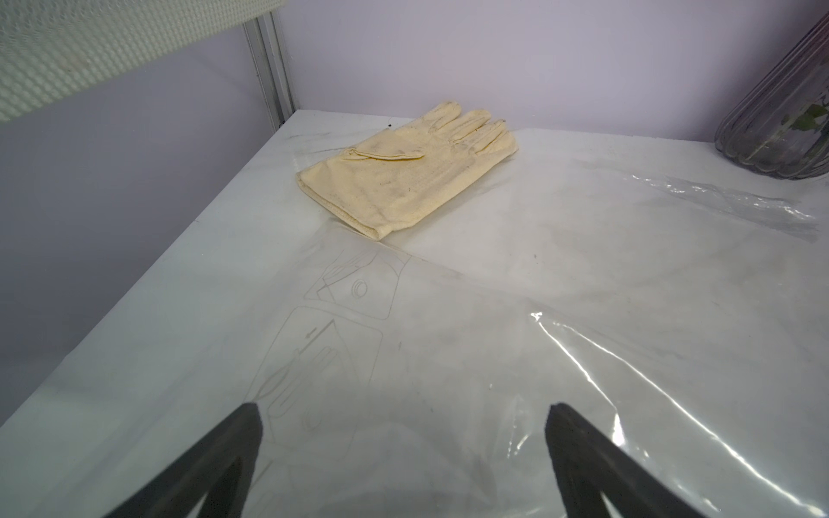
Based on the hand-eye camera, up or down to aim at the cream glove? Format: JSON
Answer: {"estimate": "up"}
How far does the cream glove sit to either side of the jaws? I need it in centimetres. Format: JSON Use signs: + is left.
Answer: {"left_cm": 0.3}
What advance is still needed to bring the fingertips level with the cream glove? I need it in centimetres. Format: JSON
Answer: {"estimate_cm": 24.6}
